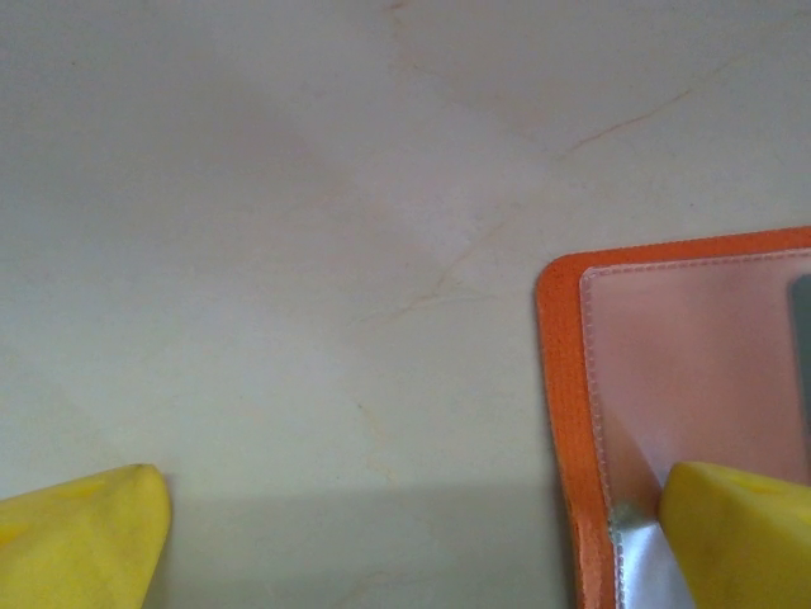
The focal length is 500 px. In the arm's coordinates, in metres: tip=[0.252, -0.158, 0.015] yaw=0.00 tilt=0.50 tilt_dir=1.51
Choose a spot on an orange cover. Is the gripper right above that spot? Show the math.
Orange cover: at (559, 286)
Where the gripper would land: (414, 486)
Gap right in the image ≈ 0.028 m
Gap up in the image ≈ 0.038 m
Image right, in the arm's axes = (cos(yaw), sin(yaw)) = (cos(0.00), sin(0.00)) = (1.000, 0.000)
Image up, in the arm's axes = (-sin(yaw), cos(yaw)) = (0.000, 1.000)
Move = gap right × image right + gap up × image up = 0.028 × (1.000, 0.000) + 0.038 × (0.000, 1.000) = (0.028, 0.038) m
Target = tip + move = (0.252, -0.158) + (0.028, 0.038) = (0.280, -0.120) m
Length of the move = √(0.028² + 0.038²) = 0.047 m
Lined up (within 0.02 m)? 0.047 ≥ 0.02, so no
